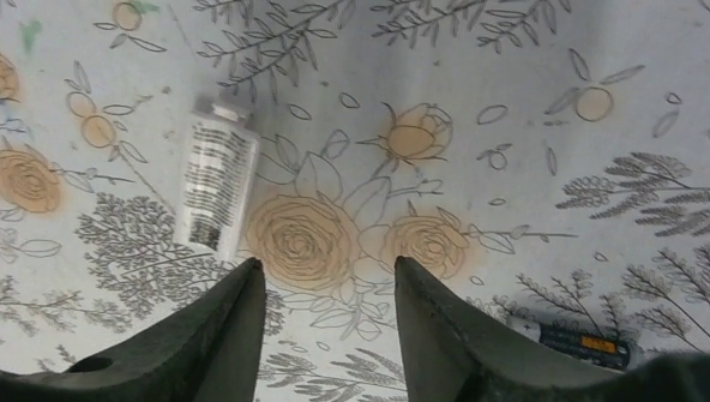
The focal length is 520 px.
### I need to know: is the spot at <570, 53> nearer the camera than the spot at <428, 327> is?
no

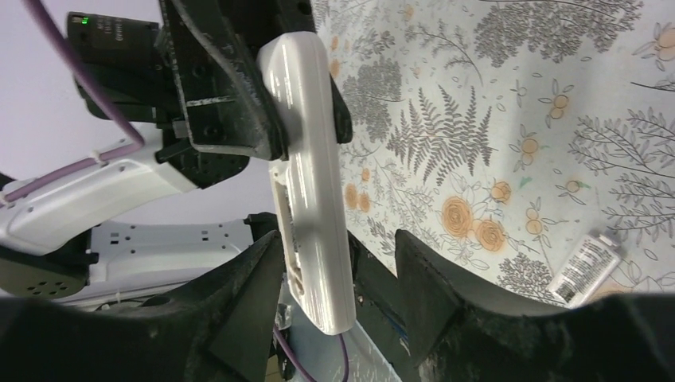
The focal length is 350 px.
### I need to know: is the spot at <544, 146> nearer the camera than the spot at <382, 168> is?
yes

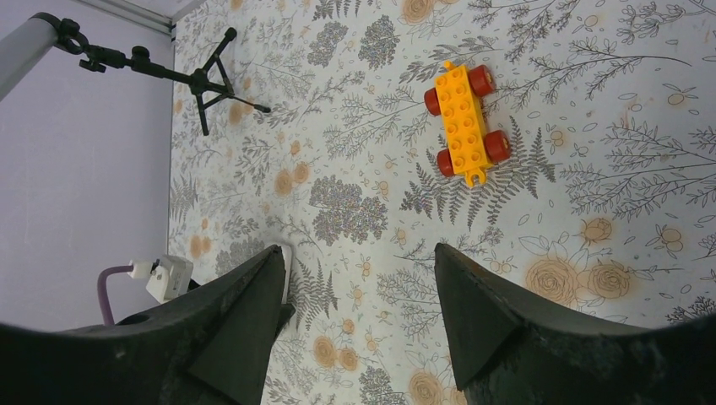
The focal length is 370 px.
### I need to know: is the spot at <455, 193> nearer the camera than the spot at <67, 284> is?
yes

